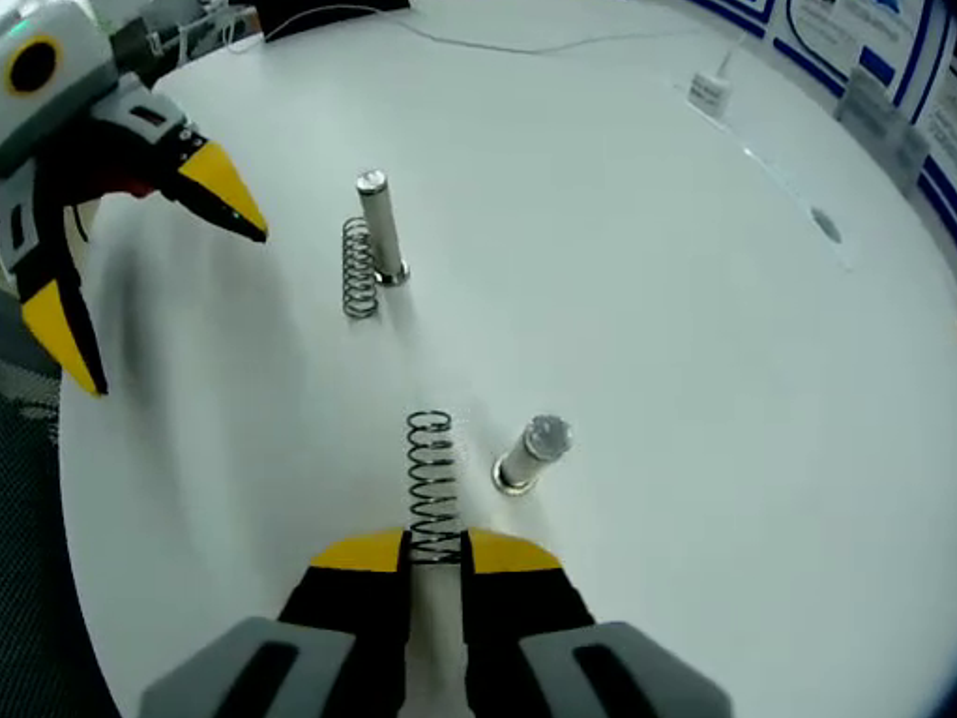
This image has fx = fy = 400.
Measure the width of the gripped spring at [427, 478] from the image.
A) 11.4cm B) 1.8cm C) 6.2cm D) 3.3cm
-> B
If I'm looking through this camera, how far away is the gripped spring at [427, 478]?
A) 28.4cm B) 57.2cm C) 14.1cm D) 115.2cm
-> C
